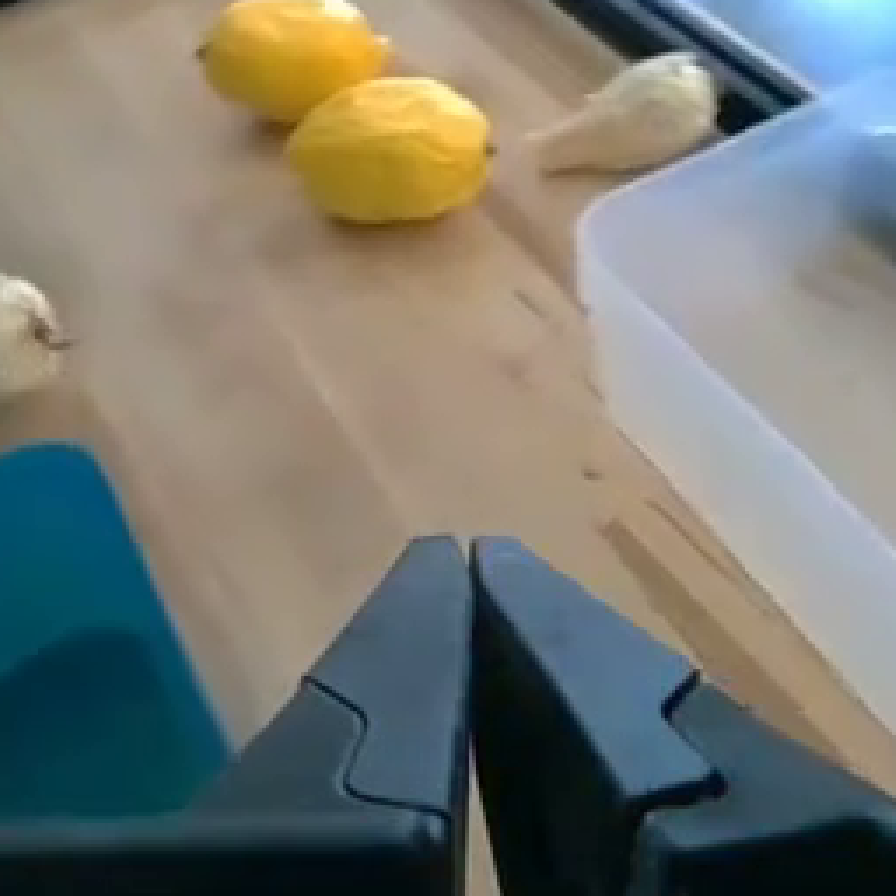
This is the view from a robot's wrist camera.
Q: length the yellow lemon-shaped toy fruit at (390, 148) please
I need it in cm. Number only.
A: 6.8
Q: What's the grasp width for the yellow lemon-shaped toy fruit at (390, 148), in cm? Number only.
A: 4.8
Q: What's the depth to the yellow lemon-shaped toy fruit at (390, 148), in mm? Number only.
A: 381
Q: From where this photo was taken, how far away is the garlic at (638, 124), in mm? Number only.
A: 395
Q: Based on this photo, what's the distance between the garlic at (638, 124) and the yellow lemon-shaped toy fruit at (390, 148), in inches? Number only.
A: 3.5
